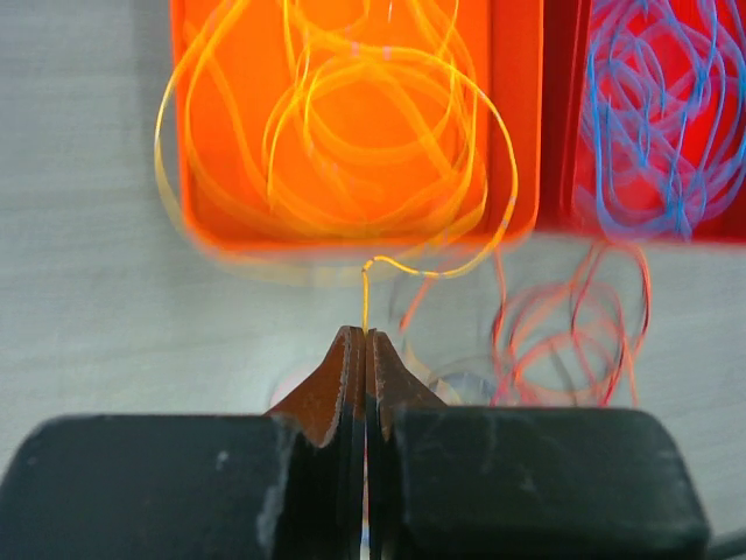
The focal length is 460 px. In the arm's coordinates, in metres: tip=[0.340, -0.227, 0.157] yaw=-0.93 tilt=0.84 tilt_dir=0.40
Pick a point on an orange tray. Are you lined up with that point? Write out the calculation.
Orange tray: at (501, 32)
Spot straight below the gripper: (308, 296)
Offset right in the picture ≈ 0.115 m
Offset up in the picture ≈ 0.160 m
Picture right, in the arm's axes = (cos(yaw), sin(yaw)) = (cos(-0.93), sin(-0.93)) = (0.598, -0.802)
Picture up, in the arm's axes = (-sin(yaw), cos(yaw)) = (0.802, 0.598)
Move = offset right · picture right + offset up · picture up = 0.115 · (0.598, -0.802) + 0.160 · (0.802, 0.598) = (0.197, 0.003) m
Target = tip + move = (0.340, -0.227) + (0.197, 0.003) = (0.537, -0.224) m
Length of the move = √(0.197² + 0.003²) = 0.197 m
Lined up (within 0.02 m)? 0.197 ≥ 0.02, so no
